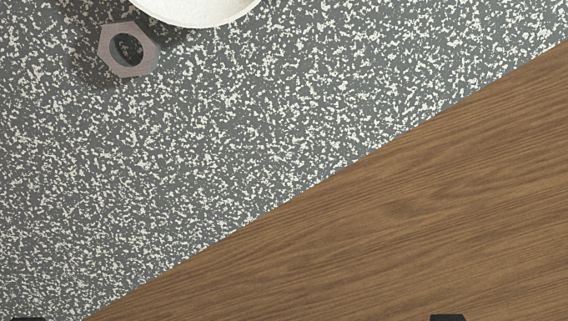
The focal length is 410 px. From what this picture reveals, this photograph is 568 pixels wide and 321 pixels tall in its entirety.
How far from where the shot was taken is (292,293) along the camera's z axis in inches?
17.41

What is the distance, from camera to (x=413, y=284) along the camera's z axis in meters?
0.437

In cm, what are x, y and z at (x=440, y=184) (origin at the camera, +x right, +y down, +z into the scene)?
(15.0, 2.3, 38.4)

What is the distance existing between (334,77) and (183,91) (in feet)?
0.412

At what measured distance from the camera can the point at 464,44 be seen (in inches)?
12.85

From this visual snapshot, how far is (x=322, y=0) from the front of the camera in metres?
0.314

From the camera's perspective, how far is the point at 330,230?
1.333 feet

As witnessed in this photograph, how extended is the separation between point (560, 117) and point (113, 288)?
1.526ft

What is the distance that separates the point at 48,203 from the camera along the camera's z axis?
391 mm

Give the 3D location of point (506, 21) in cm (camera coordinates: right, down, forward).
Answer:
(17.5, -10.9, 31.8)

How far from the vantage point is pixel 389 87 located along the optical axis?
34.2 centimetres

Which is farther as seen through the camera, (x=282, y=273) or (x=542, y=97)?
(x=282, y=273)

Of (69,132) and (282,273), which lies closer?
(69,132)

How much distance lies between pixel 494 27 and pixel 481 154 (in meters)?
0.112

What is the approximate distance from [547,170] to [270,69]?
276 mm

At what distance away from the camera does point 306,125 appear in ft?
1.171
